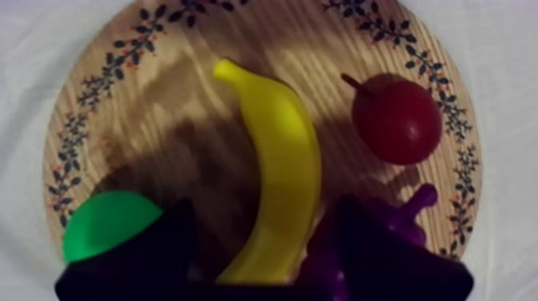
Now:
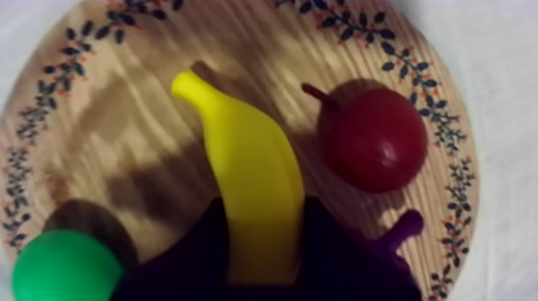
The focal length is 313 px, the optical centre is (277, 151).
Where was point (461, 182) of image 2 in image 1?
[467, 167]
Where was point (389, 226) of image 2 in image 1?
[405, 199]
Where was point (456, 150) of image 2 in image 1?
[463, 138]
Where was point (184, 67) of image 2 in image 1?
[244, 52]
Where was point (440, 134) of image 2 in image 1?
[450, 124]
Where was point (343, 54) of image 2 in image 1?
[375, 52]
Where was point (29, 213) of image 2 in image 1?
[79, 177]
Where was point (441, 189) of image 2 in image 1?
[450, 171]
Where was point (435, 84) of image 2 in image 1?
[447, 81]
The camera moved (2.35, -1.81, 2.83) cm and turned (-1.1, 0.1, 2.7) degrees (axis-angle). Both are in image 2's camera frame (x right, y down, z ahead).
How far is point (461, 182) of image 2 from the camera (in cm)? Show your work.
Same point in image 1: (467, 167)
Lens distortion: too large to triangulate
Depth by eye ≈ 16.5 cm
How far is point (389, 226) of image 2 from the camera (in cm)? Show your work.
Same point in image 1: (405, 199)
Lens distortion: too large to triangulate
Depth by eye ≈ 17.2 cm
